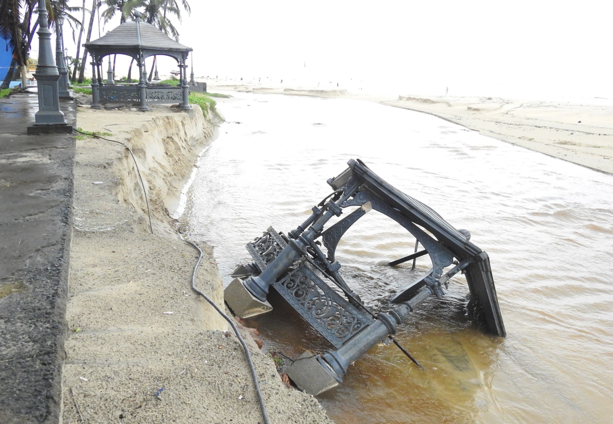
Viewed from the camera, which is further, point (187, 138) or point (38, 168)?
point (187, 138)

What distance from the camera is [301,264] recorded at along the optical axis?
515 cm

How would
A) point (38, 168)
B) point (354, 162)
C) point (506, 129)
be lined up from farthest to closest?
point (506, 129) → point (38, 168) → point (354, 162)

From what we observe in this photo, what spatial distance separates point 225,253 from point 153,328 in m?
4.59

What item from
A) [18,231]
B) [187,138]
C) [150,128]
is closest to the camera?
[18,231]

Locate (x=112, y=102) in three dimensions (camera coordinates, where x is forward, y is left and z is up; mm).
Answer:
(17344, 7660, 4314)

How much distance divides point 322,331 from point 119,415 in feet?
8.43

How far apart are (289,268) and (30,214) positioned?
275 cm

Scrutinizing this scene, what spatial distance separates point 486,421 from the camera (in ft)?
14.3

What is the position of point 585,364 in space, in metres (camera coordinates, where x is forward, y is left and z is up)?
(5.45, -3.46, -1.89)

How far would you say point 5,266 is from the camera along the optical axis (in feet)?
10.4

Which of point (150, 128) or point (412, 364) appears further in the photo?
point (150, 128)

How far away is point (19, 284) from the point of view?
2947mm

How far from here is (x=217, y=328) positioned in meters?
3.91

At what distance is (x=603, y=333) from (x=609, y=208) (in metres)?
7.93

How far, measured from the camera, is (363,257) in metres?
8.27

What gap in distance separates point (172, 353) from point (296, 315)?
293cm

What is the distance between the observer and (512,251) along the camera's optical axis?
898cm

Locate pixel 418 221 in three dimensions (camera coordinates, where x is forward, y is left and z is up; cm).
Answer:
(484, -123, -10)

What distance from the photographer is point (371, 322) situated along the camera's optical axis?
4582 millimetres

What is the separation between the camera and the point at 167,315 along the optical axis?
358 cm

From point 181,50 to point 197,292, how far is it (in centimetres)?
1670

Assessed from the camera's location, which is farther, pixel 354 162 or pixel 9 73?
pixel 9 73
